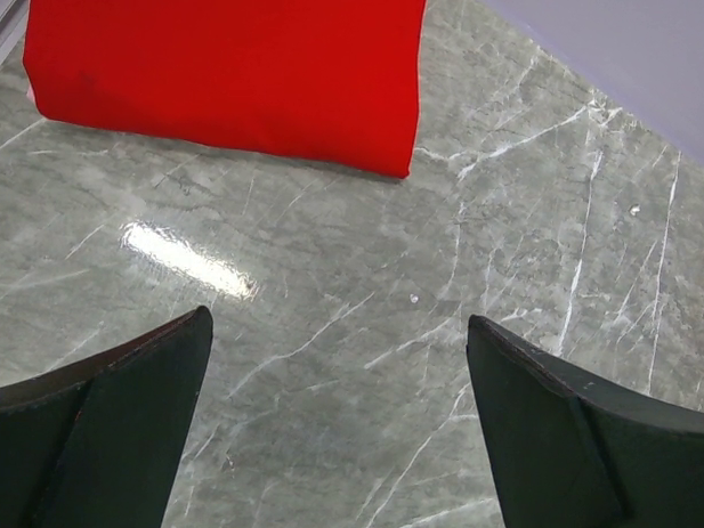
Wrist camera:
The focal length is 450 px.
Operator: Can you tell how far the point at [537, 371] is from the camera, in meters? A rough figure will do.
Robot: ~0.09 meters
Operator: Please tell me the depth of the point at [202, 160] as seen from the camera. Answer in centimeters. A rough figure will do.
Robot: ~32 centimeters
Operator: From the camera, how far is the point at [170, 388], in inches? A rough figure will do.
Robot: ~5 inches
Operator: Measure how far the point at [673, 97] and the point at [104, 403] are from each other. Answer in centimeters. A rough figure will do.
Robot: ~51 centimeters
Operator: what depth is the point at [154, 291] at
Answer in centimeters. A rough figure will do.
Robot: ~30 centimeters
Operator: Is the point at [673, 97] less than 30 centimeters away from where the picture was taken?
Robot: no
